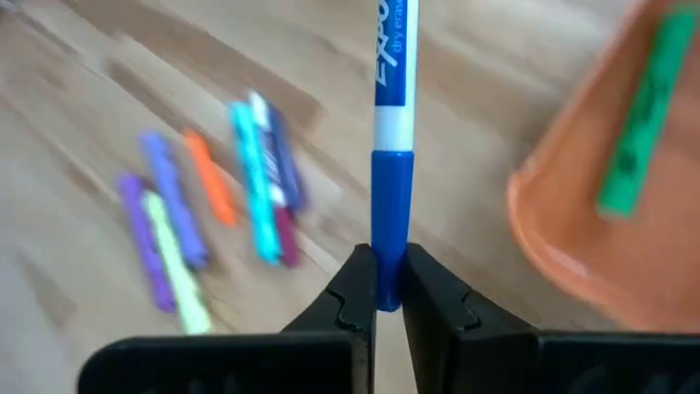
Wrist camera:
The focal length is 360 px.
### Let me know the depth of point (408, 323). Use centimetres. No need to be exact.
9 cm.

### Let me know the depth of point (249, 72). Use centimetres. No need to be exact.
29 cm.

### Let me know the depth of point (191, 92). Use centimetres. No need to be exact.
31 cm.

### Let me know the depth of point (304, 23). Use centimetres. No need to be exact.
29 cm.

